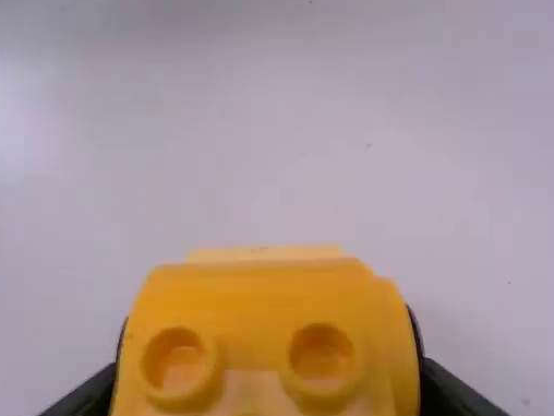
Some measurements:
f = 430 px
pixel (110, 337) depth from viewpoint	0.113 m
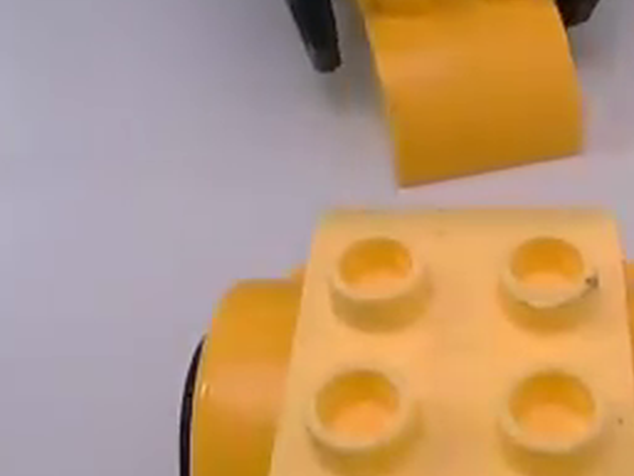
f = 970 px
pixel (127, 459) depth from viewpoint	0.134 m
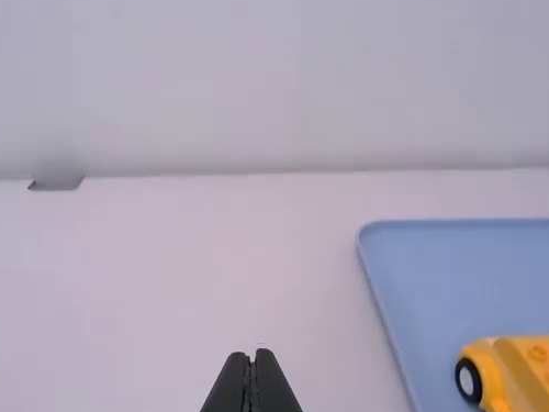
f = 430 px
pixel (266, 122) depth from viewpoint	0.565 m
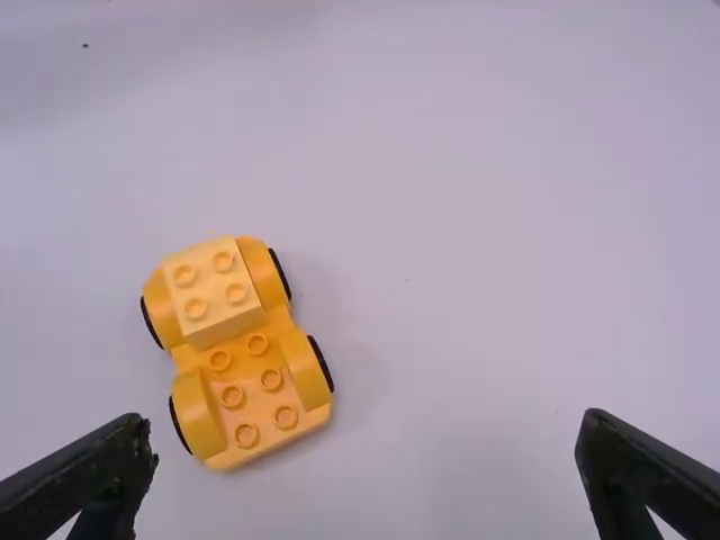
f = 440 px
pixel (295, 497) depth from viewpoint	0.175 m
